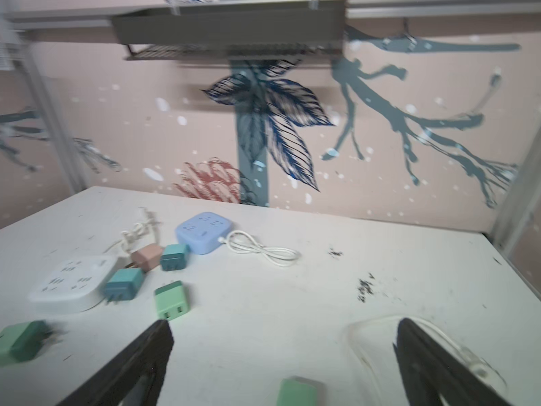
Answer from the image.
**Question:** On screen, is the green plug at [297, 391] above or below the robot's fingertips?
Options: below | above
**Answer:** below

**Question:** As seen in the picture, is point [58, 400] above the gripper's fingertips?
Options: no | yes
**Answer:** no

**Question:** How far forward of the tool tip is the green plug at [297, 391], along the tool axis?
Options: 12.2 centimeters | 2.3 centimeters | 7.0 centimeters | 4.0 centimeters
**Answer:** 7.0 centimeters

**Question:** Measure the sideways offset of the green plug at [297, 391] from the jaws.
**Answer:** Right 1.7 centimeters.

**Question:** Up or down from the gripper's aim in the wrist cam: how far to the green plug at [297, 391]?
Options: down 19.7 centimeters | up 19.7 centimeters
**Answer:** down 19.7 centimeters

